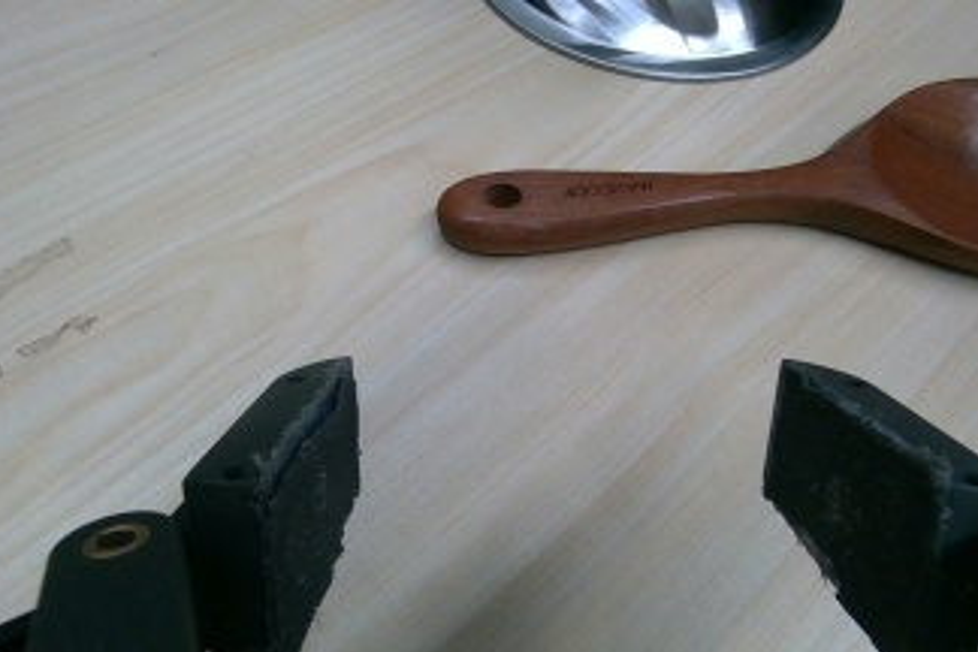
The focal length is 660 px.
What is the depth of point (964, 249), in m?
0.18
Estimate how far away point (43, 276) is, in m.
0.17
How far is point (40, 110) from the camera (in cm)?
19.7
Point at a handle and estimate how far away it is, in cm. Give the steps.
Pixel: (514, 212)
Edges: (439, 213), (819, 205)
Size in the image = √((819 - 439)² + (213 - 205)²) = 380 px
Actual size ≈ 10.7 cm
Distance from the camera = focal length · actual size / size in the image = 660 · 10.7 / 380 = 18.6 cm
